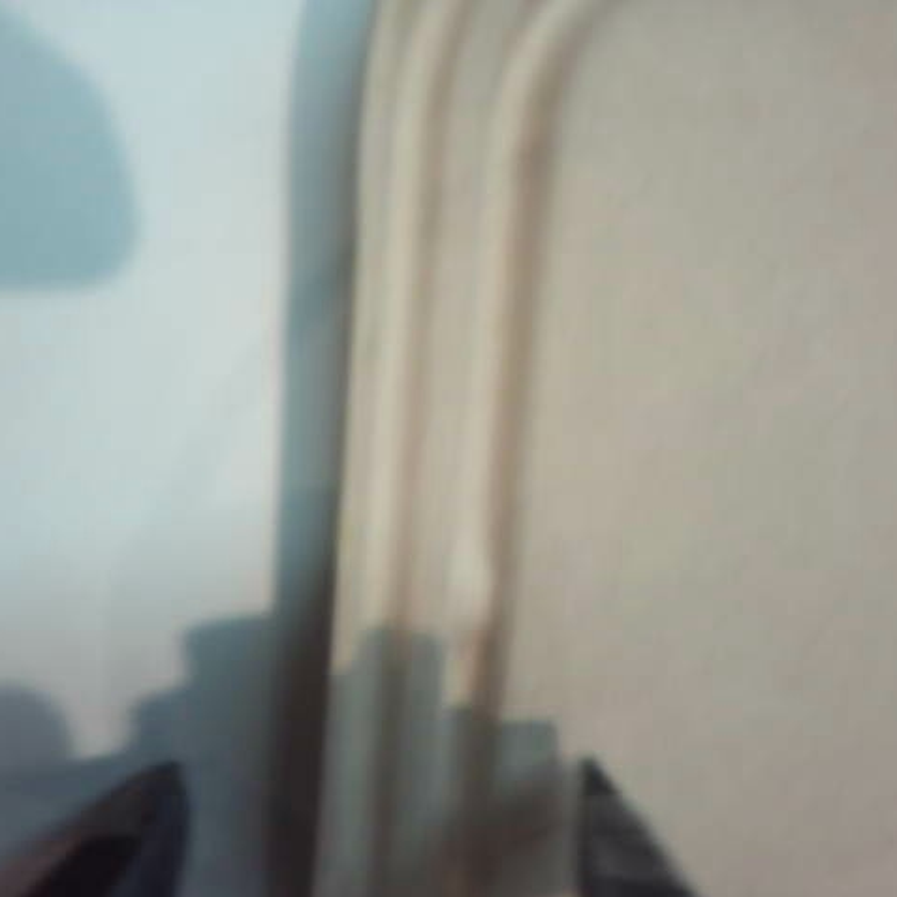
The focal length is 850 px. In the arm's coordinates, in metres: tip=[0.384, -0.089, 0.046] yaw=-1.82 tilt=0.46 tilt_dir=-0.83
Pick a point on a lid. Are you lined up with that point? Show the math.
Lid: pixel (743, 431)
Where the gripper would land: (361, 754)
Error right in the picture ~ 0.053 m
Error up in the picture ~ 0.039 m
Picture right, in the arm's axes = (cos(yaw), sin(yaw)) = (cos(-1.82), sin(-1.82)) = (-0.247, -0.969)
Picture up, in the arm's axes = (-sin(yaw), cos(yaw)) = (0.969, -0.247)
Move = error right * picture right + error up * picture up = 0.053 * (-0.247, -0.969) + 0.039 * (0.969, -0.247) = (0.025, -0.061) m
New position = tip + move = (0.384, -0.089) + (0.025, -0.061) = (0.409, -0.150) m
Length of the move = sqrt(0.025**2 + (-0.061)**2) = 0.066 m
Lined up (within 0.02 m)? 0.066 >= 0.02, so no
